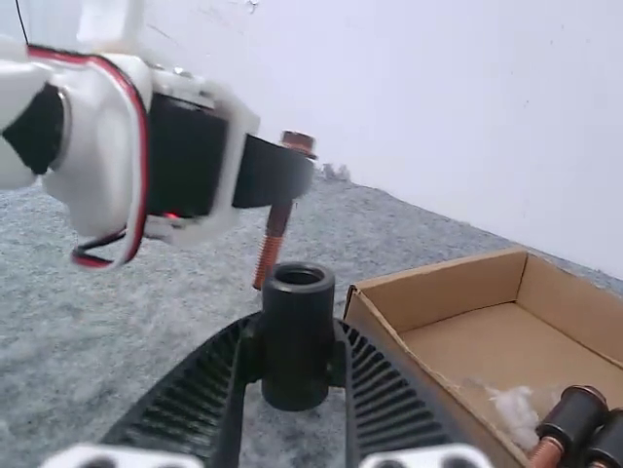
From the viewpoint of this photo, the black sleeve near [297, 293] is 108 millimeters away.
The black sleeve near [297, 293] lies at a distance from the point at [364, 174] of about 485 millimeters.
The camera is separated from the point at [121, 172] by 124 millimeters.
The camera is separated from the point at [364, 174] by 579 millimeters.
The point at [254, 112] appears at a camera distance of 675 millimeters.
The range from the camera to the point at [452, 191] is 509 millimeters.
